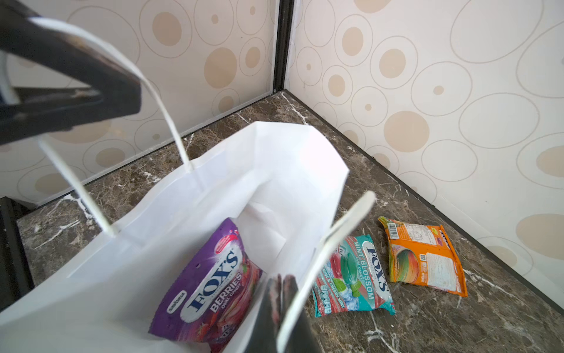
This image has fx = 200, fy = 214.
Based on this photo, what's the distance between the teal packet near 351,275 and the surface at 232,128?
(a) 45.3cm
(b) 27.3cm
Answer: (a)
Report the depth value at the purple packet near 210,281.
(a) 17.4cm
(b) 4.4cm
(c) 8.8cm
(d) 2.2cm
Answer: (a)
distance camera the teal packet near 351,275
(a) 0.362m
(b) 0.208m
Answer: (a)
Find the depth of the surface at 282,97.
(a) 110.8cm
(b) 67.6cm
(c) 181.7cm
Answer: (b)
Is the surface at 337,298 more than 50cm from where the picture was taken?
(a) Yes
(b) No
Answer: (b)
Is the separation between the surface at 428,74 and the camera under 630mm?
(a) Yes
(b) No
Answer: (a)
